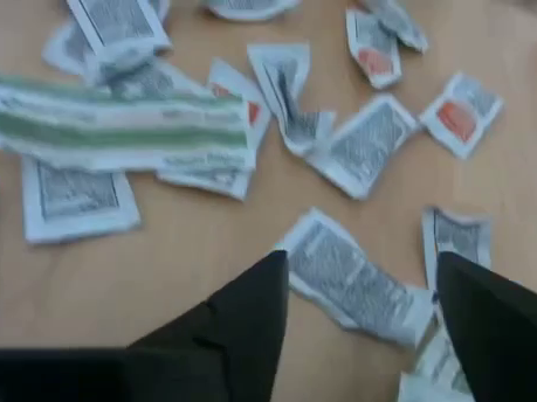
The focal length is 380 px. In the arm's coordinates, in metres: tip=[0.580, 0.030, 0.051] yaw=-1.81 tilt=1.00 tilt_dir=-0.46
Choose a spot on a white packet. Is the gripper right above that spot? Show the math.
White packet: pixel (377, 305)
Where the gripper would land: (321, 315)
Gap right in the image ≈ 0.021 m
Gap up in the image ≈ 0.005 m
Image right, in the arm's axes = (cos(yaw), sin(yaw)) = (cos(-1.81), sin(-1.81)) = (-0.237, -0.972)
Image up, in the arm's axes = (-sin(yaw), cos(yaw)) = (0.972, -0.237)
Move = gap right × image right + gap up × image up = 0.021 × (-0.237, -0.972) + 0.005 × (0.972, -0.237) = (0.000, -0.022) m
Target = tip + move = (0.580, 0.030) + (0.000, -0.022) = (0.580, 0.008) m
Length of the move = √(0.000² + (-0.022)²) = 0.022 m
Lined up (within 0.02 m)? 0.022 ≥ 0.02, so no
